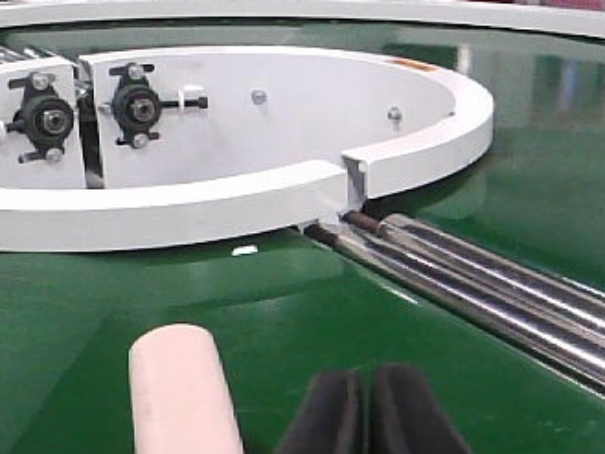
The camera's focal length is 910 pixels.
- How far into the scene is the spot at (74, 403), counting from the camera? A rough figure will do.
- Approx. 47cm.
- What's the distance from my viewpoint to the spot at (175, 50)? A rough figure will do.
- Approx. 116cm.
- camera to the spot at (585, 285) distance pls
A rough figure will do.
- Approx. 58cm.
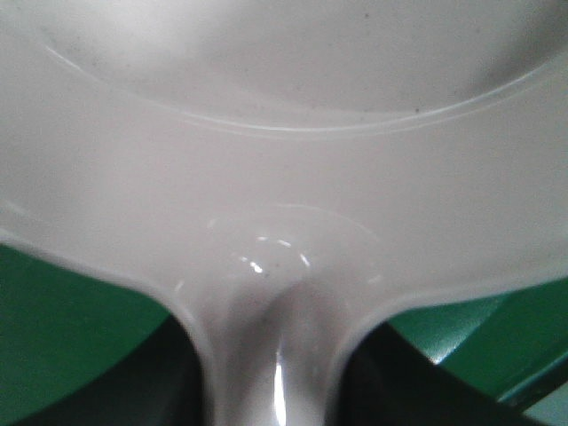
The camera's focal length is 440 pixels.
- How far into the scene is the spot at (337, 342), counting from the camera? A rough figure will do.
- Approx. 9cm.
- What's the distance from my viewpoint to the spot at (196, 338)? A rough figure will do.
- Approx. 8cm.
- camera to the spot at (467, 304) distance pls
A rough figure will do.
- Approx. 18cm.
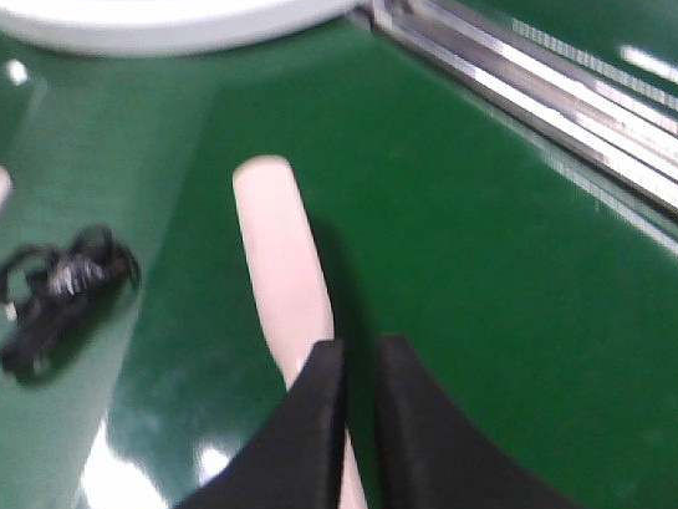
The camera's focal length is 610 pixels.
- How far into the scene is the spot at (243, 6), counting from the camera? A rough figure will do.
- Approx. 53cm.
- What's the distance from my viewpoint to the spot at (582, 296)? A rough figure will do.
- Approx. 36cm.
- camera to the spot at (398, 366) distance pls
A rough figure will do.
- Approx. 11cm.
